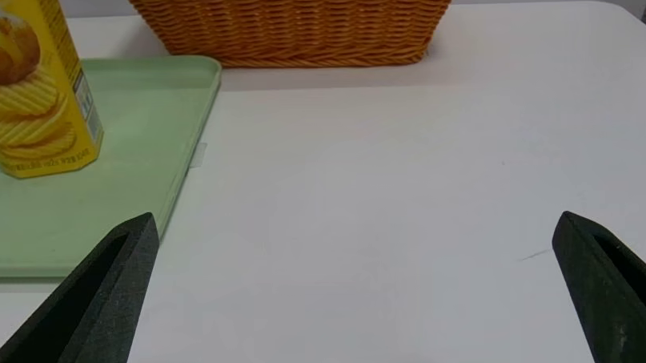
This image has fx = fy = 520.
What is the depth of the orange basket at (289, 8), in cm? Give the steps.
True size ≈ 24.5 cm
Edge pixels: (139, 14), (443, 14)
Size in the image = 443 − 139 = 304 px
Depth = focal length × true size ÷ size in the image = 520 × 24.5 ÷ 304 = 41.9 cm
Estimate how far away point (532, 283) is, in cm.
25.4
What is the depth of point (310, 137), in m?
0.367
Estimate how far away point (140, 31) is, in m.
0.548
